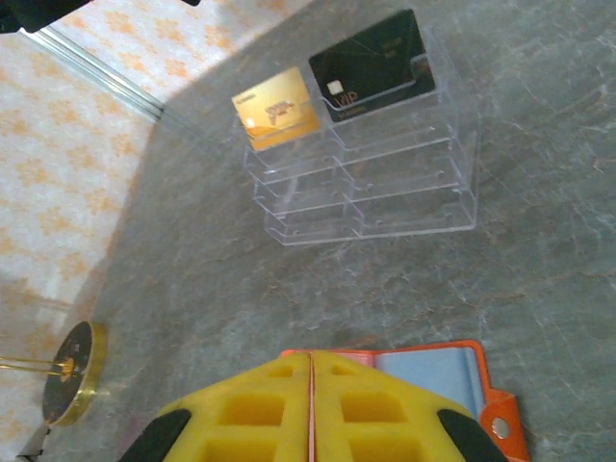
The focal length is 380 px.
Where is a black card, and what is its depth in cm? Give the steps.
Position in the image: (377, 67)
Edges: (360, 33), (384, 106)
Size in the image = √((384 − 360)² + (106 − 33)²) = 77 px
Physical size ≈ 5.3 cm
Distance = focal length × physical size / size in the image = 380 × 5.3 / 77 = 26.2 cm
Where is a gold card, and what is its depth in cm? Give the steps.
Position in the image: (276, 115)
Edges: (264, 82), (290, 140)
Size in the image = √((290 − 264)² + (140 − 82)²) = 64 px
Physical size ≈ 5.5 cm
Distance = focal length × physical size / size in the image = 380 × 5.5 / 64 = 32.7 cm
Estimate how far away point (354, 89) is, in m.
0.285
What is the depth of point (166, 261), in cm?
55.6
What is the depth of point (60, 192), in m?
0.729
